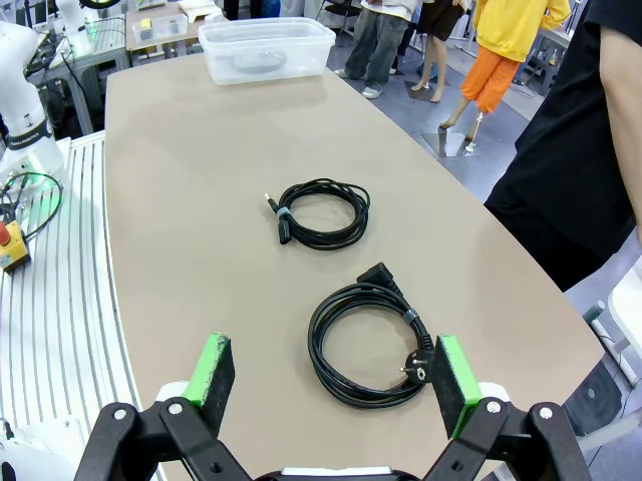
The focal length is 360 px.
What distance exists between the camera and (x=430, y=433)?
0.35m

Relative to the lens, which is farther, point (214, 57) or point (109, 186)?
point (214, 57)

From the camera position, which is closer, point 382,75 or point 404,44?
point 382,75

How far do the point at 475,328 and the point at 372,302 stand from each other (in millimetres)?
145

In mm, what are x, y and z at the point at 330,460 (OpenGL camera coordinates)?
(8, -211, -322)

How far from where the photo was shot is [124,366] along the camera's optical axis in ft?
1.62

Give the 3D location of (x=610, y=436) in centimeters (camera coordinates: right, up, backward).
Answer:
(69.1, -44.9, -58.7)

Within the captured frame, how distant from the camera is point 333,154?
650 millimetres

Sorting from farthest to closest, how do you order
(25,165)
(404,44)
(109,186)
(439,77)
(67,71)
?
1. (404,44)
2. (439,77)
3. (67,71)
4. (25,165)
5. (109,186)

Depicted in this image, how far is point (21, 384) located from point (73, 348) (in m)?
0.13

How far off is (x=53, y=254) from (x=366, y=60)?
110.67 inches

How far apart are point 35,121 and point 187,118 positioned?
41.3 centimetres

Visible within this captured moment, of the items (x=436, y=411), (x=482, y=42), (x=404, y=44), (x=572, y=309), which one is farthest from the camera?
(x=404, y=44)

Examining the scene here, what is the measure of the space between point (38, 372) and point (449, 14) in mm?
3096

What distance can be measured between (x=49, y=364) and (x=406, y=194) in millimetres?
681

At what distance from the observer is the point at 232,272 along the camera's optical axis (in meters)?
0.46

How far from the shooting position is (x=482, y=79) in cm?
206.7

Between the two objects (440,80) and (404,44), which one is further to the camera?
(404,44)

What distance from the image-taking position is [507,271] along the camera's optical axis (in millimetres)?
508

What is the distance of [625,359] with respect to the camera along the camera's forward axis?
4.325 ft

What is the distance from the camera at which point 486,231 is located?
1.837 feet

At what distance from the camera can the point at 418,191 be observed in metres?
0.61

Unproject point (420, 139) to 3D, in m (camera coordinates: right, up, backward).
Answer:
(0.703, 0.791, -2.466)
